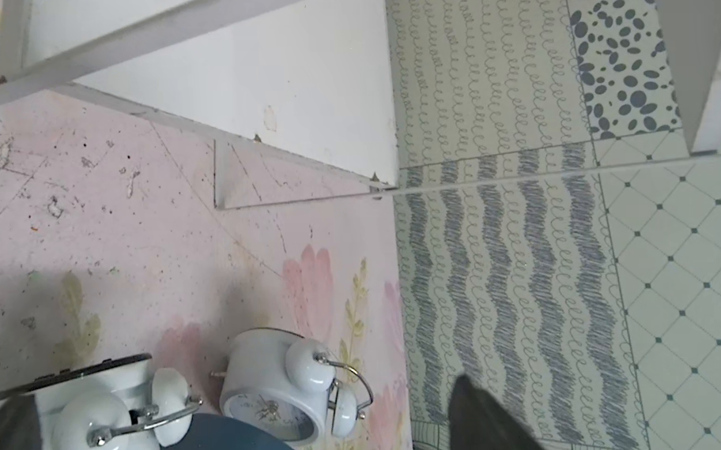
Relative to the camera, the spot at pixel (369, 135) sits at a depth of 351 mm.
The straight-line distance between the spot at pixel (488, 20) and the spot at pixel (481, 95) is 117 mm.
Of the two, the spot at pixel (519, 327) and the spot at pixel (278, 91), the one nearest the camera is the spot at pixel (278, 91).
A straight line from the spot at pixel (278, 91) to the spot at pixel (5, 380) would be 213 mm long.
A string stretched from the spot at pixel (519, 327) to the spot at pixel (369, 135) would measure 549 mm.
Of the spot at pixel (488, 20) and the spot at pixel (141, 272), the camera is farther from the spot at pixel (488, 20).
